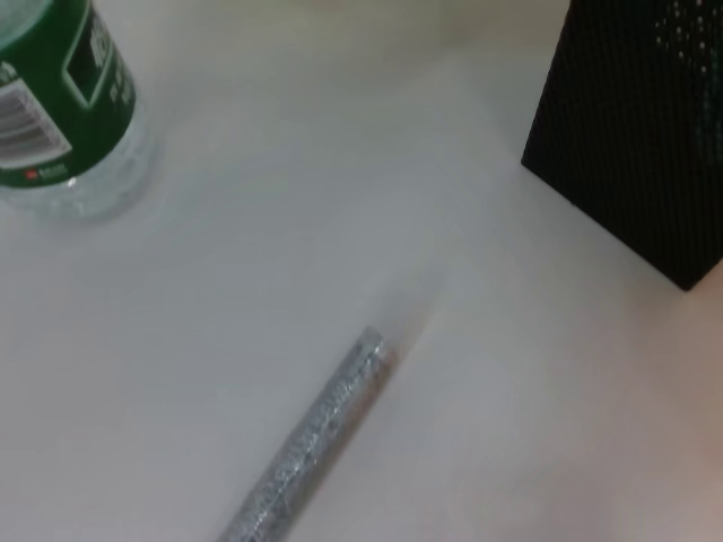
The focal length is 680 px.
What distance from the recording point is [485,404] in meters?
0.209

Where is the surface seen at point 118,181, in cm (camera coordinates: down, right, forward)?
(-3.0, -8.2, 22.5)

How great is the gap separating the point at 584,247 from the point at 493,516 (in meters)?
0.092

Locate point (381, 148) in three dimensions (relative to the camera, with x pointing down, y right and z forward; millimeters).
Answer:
(-45, 4, 247)

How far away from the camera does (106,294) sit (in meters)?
0.226

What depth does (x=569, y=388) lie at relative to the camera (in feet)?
0.690

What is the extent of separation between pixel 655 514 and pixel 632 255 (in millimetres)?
81

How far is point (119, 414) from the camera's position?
8.28 inches

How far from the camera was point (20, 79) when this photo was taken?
6.84 inches

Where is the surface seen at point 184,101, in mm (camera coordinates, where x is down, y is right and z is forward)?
(-64, -69, 257)

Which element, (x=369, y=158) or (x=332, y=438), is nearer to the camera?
(x=332, y=438)

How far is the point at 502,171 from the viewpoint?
0.242m

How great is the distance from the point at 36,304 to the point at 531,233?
165mm

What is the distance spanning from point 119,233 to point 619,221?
167 millimetres

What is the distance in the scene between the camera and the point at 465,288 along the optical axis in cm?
22.4

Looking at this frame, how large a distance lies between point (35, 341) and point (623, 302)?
7.42 inches

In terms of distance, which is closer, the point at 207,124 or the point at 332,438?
the point at 332,438

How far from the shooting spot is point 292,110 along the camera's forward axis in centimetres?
25.4

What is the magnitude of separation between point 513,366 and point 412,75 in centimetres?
11.7

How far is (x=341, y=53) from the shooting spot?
0.867 ft
